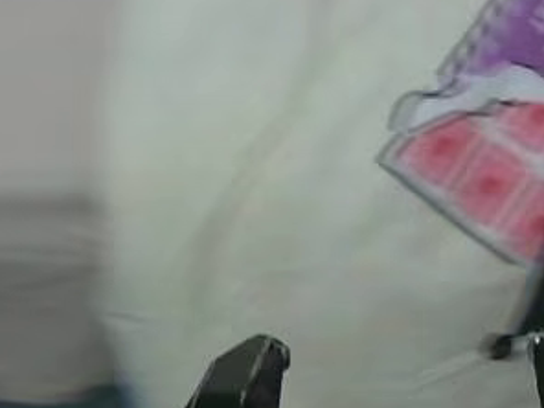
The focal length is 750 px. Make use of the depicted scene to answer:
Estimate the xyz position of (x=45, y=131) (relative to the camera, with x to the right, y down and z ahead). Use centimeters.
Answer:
(-11.1, -3.5, 38.6)

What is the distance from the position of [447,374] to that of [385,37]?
0.535 ft

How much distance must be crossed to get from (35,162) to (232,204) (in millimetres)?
110

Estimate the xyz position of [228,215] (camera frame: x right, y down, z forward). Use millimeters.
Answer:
(-18, 6, 333)

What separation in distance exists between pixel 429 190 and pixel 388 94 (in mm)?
48

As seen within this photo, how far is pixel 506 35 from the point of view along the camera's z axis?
345 millimetres

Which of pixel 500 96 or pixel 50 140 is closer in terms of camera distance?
pixel 500 96

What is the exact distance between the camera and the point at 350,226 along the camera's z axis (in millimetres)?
328

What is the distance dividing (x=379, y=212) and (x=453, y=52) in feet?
0.28

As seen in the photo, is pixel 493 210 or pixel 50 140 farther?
pixel 50 140

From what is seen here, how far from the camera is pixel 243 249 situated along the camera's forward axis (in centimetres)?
33.2

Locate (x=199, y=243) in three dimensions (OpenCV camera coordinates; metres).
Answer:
(-0.032, 0.018, 0.335)

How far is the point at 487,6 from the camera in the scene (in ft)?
1.16

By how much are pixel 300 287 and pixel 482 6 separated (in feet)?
0.52

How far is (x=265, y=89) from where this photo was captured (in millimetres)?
347

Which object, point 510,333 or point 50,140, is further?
point 50,140

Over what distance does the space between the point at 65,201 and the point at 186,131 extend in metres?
0.07

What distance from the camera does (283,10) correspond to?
0.36 metres

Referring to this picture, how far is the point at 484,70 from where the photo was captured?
339 mm

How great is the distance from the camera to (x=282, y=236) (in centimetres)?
33.1

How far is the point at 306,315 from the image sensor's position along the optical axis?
1.098 feet
